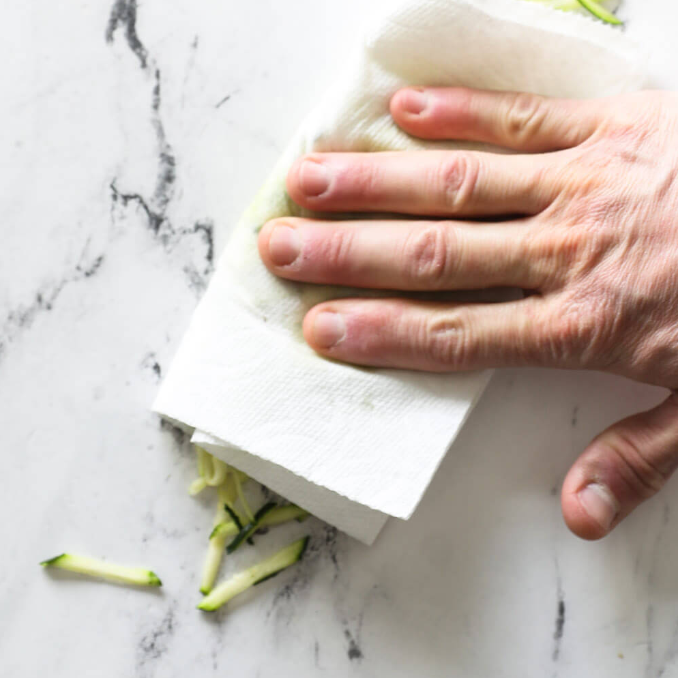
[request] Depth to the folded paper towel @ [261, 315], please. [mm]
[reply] 381
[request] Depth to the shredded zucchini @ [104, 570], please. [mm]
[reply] 403
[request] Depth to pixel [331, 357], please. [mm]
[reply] 381
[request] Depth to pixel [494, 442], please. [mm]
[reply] 408
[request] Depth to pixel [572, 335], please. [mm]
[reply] 375
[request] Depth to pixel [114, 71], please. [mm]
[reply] 402
